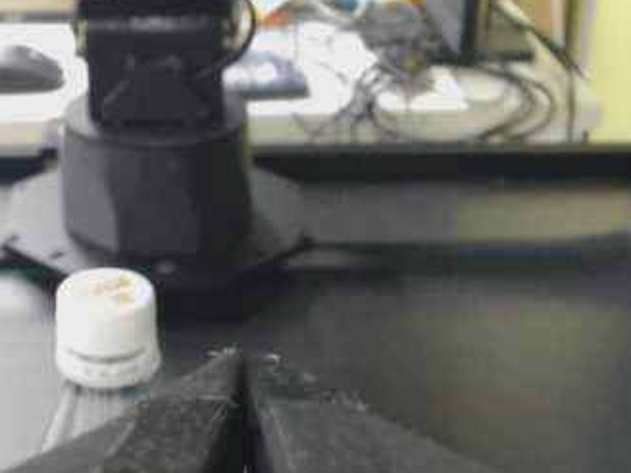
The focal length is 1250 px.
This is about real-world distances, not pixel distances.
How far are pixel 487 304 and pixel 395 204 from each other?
0.13 m

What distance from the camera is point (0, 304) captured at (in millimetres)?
639

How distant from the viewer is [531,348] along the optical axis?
626 millimetres

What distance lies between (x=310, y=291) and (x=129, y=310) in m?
0.29

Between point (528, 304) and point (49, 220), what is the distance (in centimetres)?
25.7

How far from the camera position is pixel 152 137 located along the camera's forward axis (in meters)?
0.58

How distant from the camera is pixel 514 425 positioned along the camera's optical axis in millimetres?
562

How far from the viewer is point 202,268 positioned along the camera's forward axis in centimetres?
60.6

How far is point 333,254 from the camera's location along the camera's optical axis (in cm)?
70.1

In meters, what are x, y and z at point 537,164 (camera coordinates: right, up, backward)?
(0.143, 0.046, -0.824)

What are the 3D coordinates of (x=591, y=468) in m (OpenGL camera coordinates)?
(0.118, -0.099, -0.537)

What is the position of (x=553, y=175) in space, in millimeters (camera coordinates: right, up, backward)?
(153, 39, -828)

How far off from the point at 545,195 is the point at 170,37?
12.85 inches

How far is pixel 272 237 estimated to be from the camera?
2.115 ft

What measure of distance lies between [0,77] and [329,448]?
0.95 metres

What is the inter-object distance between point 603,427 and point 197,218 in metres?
0.21

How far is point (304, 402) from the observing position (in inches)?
5.23

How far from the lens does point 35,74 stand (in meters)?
1.02
